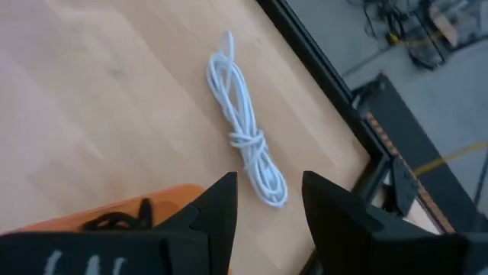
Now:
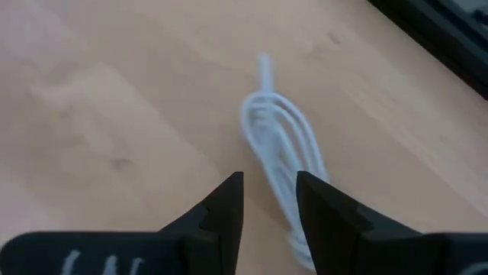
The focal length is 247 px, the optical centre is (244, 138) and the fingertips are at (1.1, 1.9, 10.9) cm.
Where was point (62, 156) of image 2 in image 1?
[67, 57]
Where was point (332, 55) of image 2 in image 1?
[257, 49]
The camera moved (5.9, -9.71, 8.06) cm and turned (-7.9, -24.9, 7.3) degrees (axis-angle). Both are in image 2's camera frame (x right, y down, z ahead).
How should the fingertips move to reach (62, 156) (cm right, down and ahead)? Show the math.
Same point in image 1: (67, 57)
Lens distortion: small
Without the rotation = (67, 57) rotated by (7.9, 24.9, -7.3) degrees = (184, 50)
Disparity in x = 184 - 62 = 122 px
Pixels from centre = 184 - 244 = -60 px
Depth = (focal length * move right - pixels from centre * move ahead) / disparity = (247 * 5.9 - (-60) * 8.06) / 122 = (1457.3 - (-483.6)) / 122 = 1940.9 / 122 = 15.9 cm
Right of the camera: about -11.9 cm
Down from the camera: about 1.2 cm
From the fingertips = (right, down, depth) - fingertips = (-11.9, 1.2, 15.9) - (1.1, 1.9, 10.9) = (-13.0, -0.7, 5.0) cm
If I closed now, would that point be between the fingertips? no
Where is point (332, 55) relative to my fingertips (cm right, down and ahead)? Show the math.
Same point in image 1: (257, 49)
Lens distortion: small
Without the rotation = (257, 49) rotated by (7.9, 24.9, -7.3) degrees = (363, -15)
Disparity in y = -15 - 55 = -70 px
Pixels from centre = -15 - 138 = -153 px
Depth = (focal length * move down - pixels from centre * move ahead) / disparity = (247 * (-9.71) - (-153) * 8.06) / (-70) = (-2398.37 - (-1233.18)) / (-70) = -1165.19 / (-70) = 16.6 cm
Right of the camera = (x - centre x) * depth / focal length = (332 - 244) * 16.6 / 247 = 5.9 cm
Down from the camera = (y - centre y) * depth / focal length = (55 - 138) * 16.6 / 247 = -5.6 cm
From the fingertips = (right, down, depth) - fingertips = (5.9, -5.6, 16.6) - (1.1, 1.9, 10.9) = (4.8, -7.5, 5.7) cm
If I closed now, would that point be between the fingertips? no
